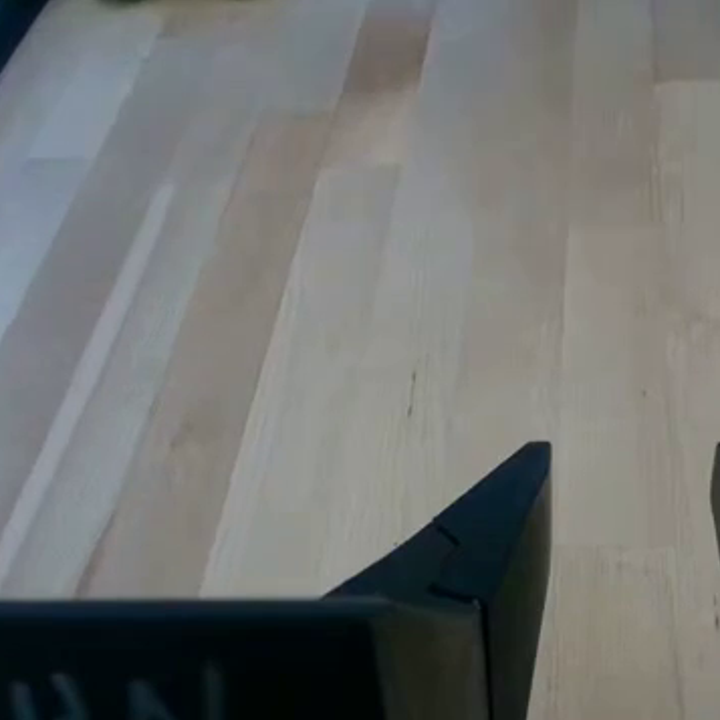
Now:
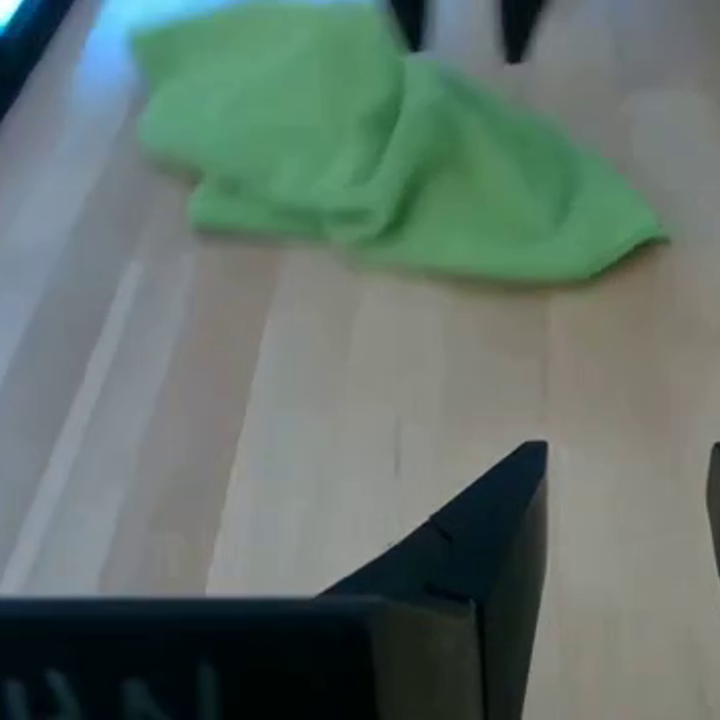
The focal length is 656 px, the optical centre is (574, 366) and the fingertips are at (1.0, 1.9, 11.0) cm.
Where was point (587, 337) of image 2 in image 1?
[597, 319]
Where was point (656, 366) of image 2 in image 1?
[659, 351]
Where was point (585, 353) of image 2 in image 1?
[594, 334]
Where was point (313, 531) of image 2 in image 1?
[322, 496]
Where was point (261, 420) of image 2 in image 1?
[281, 369]
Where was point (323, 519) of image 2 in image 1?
[334, 477]
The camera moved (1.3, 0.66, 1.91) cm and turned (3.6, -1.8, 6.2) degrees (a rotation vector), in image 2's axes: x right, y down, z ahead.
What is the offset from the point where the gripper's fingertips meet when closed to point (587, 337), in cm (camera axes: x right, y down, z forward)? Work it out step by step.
In image 1: (597, 319)
Lens distortion: small
Corrected for the turn = (597, 319) rotated by (-3.6, 1.8, -6.2) degrees = (615, 357)
Disparity in x = 615 - 587 = 28 px
Pixels from centre = 615 - 574 = 41 px
Depth = (focal length · move right - pixels from centre · move ahead) / disparity = (656 · 1.3 - 41 · 1.91) / 28 = (852.8 - 78.31) / 28 = 774.49 / 28 = 27.7 cm
Right of the camera = (x - centre x) · depth / focal length = (587 - 574) · 27.7 / 656 = 0.5 cm
Down from the camera = (y - centre y) · depth / focal length = (337 - 366) · 27.7 / 656 = -1.2 cm
Offset = (right, down, depth) - fingertips = (0.5, -1.2, 27.7) - (1.0, 1.9, 11.0) = (-0.5, -3.1, 16.7) cm
Is that point where the fingertips would close? no
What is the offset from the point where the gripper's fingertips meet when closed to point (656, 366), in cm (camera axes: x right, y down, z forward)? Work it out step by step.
In image 1: (659, 351)
Lens distortion: small
Corrected for the turn = (659, 351) rotated by (-3.6, 1.8, -6.2) degrees = (680, 382)
Disparity in x = 680 - 656 = 24 px
Pixels from centre = 680 - 574 = 106 px
Depth = (focal length · move right - pixels from centre · move ahead) / disparity = (656 · 1.3 - 106 · 1.91) / 24 = (852.8 - 202.46) / 24 = 650.34 / 24 = 27.1 cm
Right of the camera = (x - centre x) · depth / focal length = (656 - 574) · 27.1 / 656 = 3.4 cm
Down from the camera = (y - centre y) · depth / focal length = (366 - 366) · 27.1 / 656 = 0.0 cm
Offset = (right, down, depth) - fingertips = (3.4, 0.0, 27.1) - (1.0, 1.9, 11.0) = (2.4, -1.9, 16.1) cm
Is that point where the fingertips would close? no
